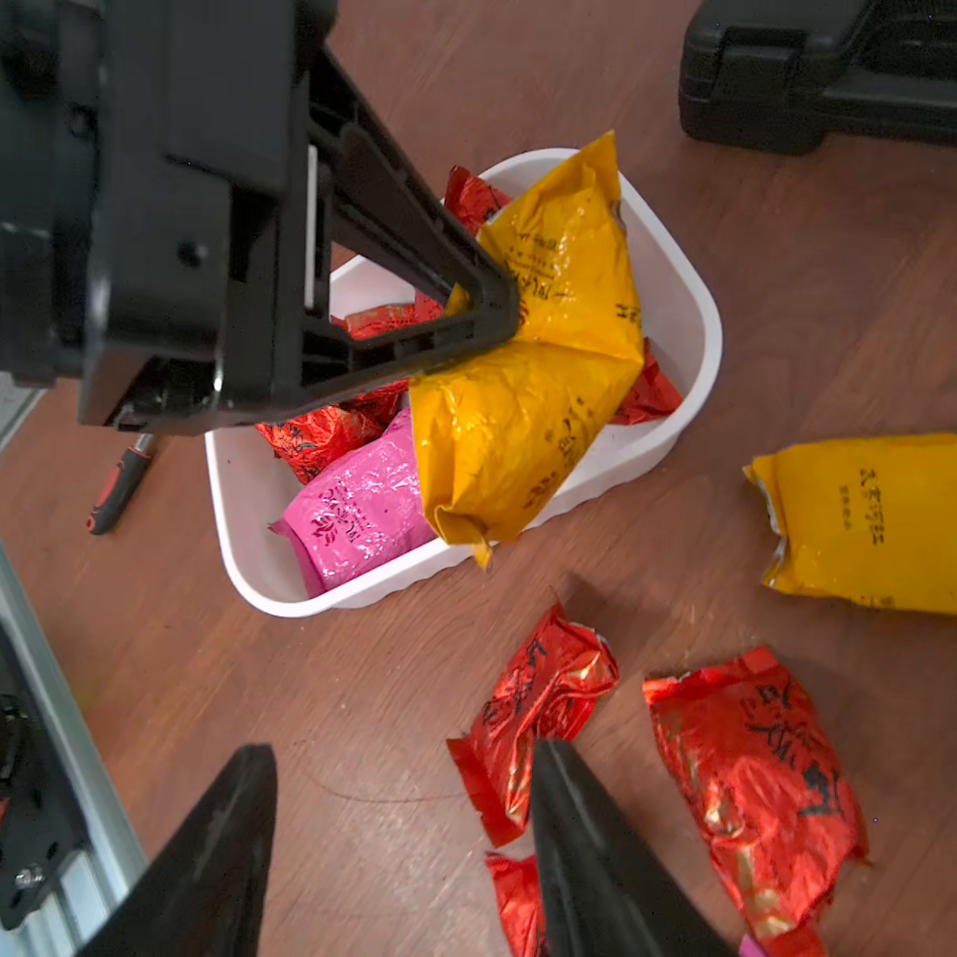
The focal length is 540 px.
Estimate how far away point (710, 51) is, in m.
0.251
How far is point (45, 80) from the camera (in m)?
0.084
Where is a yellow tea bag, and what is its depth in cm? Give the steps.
Location: (537, 372)
Edge pixels: (449, 543), (618, 174)
Apparent size = sqrt((618 - 449)^2 + (543 - 174)^2) = 406 px
True size ≈ 10.3 cm
Distance from the camera = focal length * true size / apparent size = 540 * 10.3 / 406 = 13.7 cm
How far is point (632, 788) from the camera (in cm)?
22.5
